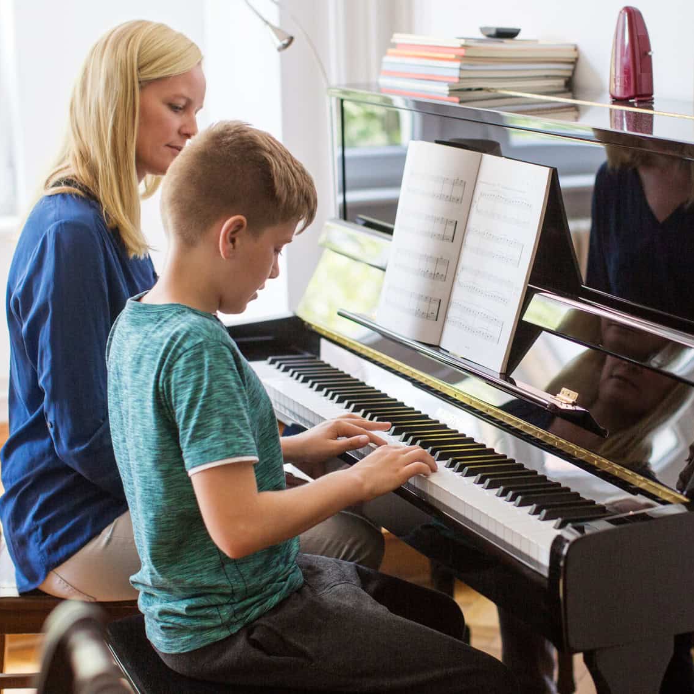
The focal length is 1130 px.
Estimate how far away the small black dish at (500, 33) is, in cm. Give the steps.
Edge pixels: (480, 32), (520, 33)
True span ≈ 8.0 cm
Span in the image = √((520 - 480)² + (33 - 32)²) = 40 px
Distance from the camera = focal length × true span / span in the image = 1130 × 8.0 / 40 = 226.0 cm
